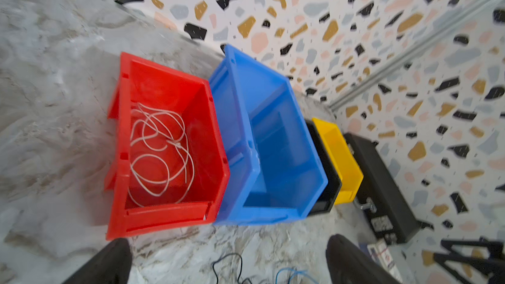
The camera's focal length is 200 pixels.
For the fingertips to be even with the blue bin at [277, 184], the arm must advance 22.2 cm.
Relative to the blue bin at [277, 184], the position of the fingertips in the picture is lower.
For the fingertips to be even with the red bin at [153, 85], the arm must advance 20.9 cm.
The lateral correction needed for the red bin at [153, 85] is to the left.
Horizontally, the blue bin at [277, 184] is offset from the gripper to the right.
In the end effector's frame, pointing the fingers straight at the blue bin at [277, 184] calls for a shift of 8.8 cm right and 15.8 cm down.
